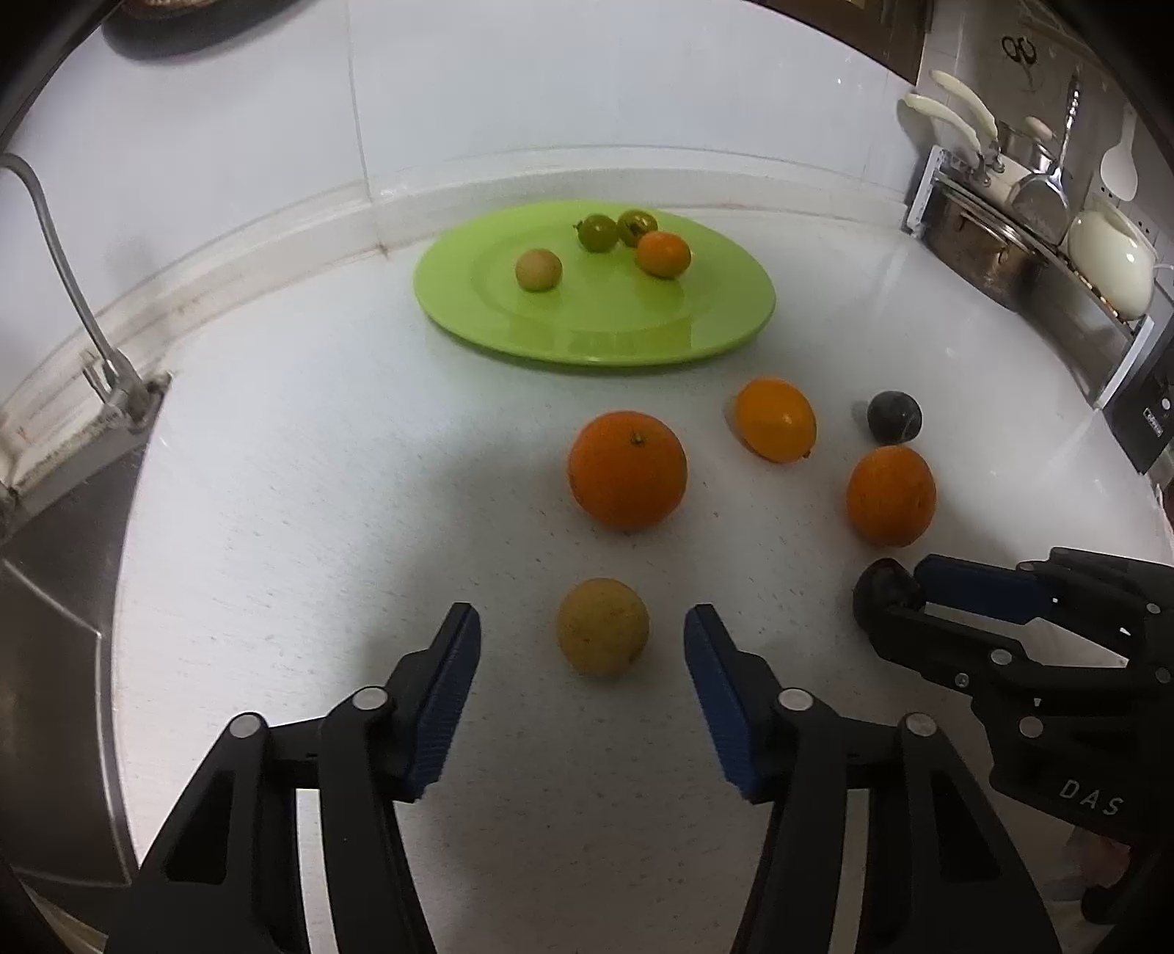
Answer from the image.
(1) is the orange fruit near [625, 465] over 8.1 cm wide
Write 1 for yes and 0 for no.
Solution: 0
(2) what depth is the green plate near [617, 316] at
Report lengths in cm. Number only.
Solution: 22.9
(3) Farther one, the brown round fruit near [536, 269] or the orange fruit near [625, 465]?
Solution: brown round fruit
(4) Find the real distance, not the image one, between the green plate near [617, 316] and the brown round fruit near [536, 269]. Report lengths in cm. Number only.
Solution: 5.4
